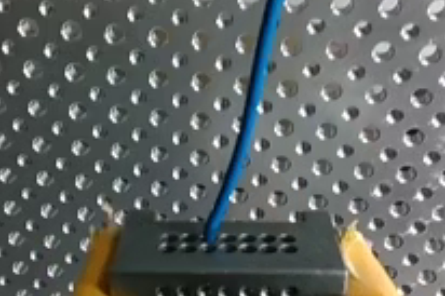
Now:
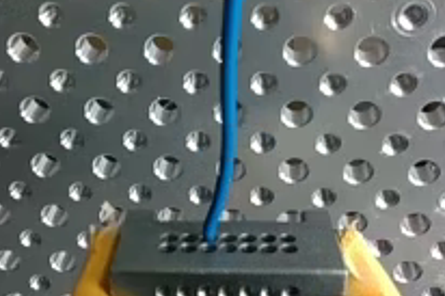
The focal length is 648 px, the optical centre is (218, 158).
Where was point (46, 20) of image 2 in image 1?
[175, 175]
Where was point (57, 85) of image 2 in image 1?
[175, 208]
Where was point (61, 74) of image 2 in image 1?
[179, 203]
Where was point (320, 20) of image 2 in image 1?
[331, 187]
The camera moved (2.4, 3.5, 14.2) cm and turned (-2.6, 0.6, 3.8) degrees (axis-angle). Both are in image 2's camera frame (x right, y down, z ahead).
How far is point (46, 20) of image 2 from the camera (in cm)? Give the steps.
Match in image 1: (175, 175)
Lens distortion: small
Corrected for the turn = (175, 175) rotated by (2.6, -0.6, -3.8) degrees = (168, 149)
Parallax in y = 149 - 20 = 129 px
Pixels from centre = 149 - 158 = -9 px
Depth = (focal length * move down - pixels from centre * move ahead) / parallax = (648 * 3.5 - (-9) * 14.2) / 129 = (2268 - (-127.8)) / 129 = 2395.8 / 129 = 18.6 cm
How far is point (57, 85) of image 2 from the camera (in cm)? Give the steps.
Match in image 1: (175, 208)
Lens distortion: small
Corrected for the turn = (175, 208) rotated by (2.6, -0.6, -3.8) degrees = (171, 182)
Parallax in x = 171 - 57 = 114 px
Pixels from centre = 171 - 218 = -47 px
Depth = (focal length * move right - pixels from centre * move ahead) / parallax = (648 * 2.4 - (-47) * 14.2) / 114 = (1555.2 - (-667.4)) / 114 = 2222.6 / 114 = 19.5 cm
